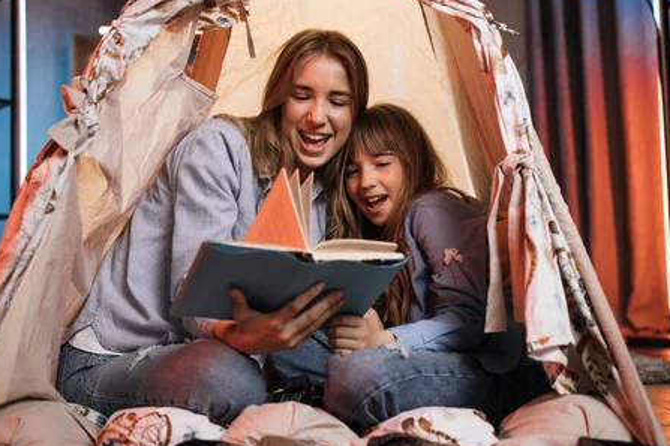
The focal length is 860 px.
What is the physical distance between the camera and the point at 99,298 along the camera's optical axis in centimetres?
146

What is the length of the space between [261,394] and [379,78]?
937 mm

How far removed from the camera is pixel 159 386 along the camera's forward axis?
4.24 feet

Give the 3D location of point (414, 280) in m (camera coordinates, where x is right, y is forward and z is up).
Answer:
(0.14, 1.51, -0.10)

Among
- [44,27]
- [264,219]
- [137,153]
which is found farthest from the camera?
[44,27]

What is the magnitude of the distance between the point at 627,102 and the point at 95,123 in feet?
9.79

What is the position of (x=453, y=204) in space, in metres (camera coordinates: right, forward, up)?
(0.21, 1.51, 0.03)

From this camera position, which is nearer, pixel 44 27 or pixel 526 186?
pixel 526 186

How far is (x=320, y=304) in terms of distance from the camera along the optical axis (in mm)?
1199

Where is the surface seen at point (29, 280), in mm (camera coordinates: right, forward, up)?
(-448, 1260, -85)

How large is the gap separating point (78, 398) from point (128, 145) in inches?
16.8

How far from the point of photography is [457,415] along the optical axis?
1.22 m

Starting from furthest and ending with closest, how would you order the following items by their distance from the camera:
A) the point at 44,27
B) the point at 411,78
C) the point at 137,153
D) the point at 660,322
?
the point at 44,27, the point at 660,322, the point at 411,78, the point at 137,153

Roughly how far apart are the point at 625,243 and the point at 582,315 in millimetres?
2701

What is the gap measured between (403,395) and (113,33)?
72 centimetres

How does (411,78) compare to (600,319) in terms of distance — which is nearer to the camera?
(600,319)

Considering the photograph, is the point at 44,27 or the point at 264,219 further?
the point at 44,27

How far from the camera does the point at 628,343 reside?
3.52m

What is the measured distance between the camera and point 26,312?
1.26 m

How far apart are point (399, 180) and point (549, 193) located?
1.27 feet

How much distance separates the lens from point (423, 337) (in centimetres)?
139

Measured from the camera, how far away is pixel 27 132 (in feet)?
14.3

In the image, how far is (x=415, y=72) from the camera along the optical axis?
79.6 inches
